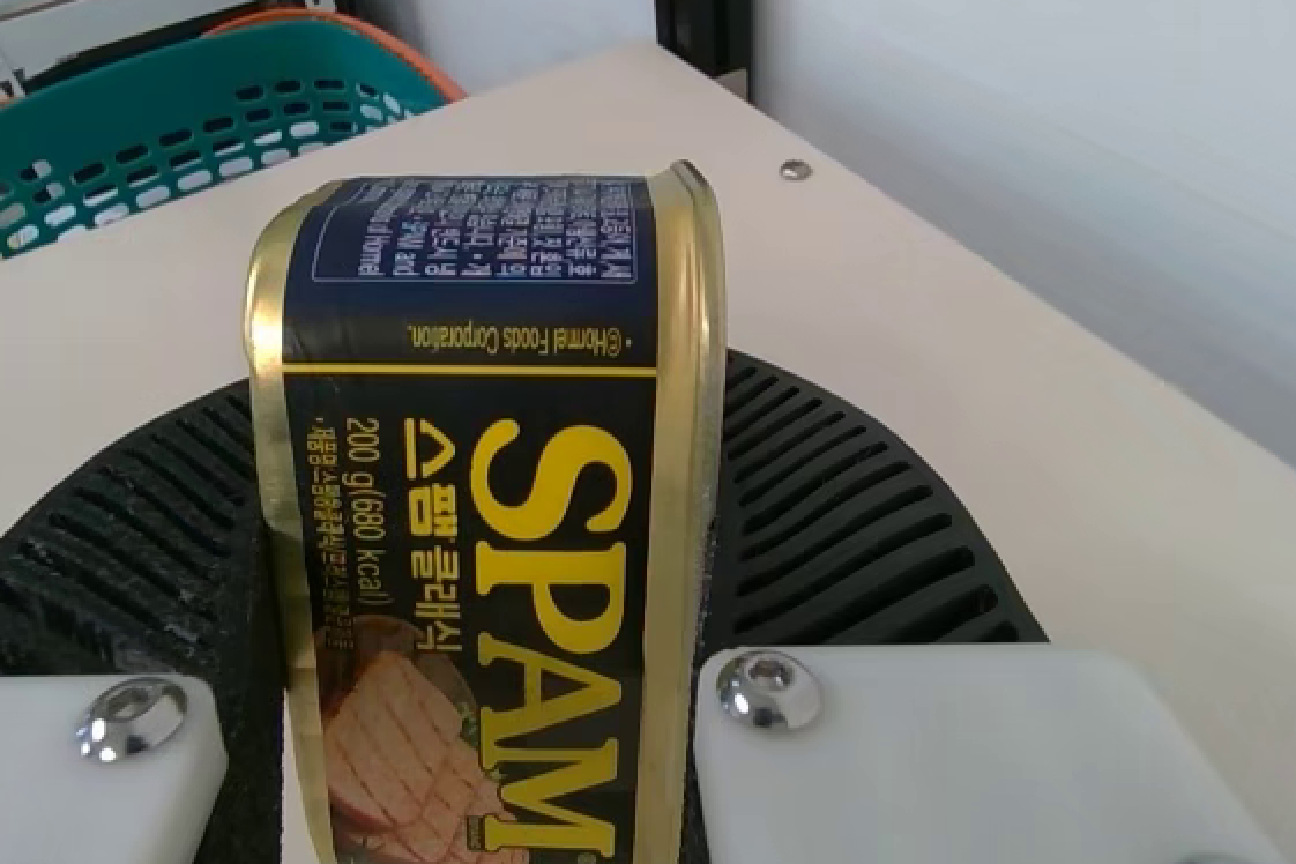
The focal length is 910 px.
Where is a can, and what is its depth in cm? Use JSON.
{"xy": [486, 354], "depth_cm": 8.5}
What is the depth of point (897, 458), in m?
0.092
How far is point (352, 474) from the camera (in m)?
0.088
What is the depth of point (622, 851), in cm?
10.4
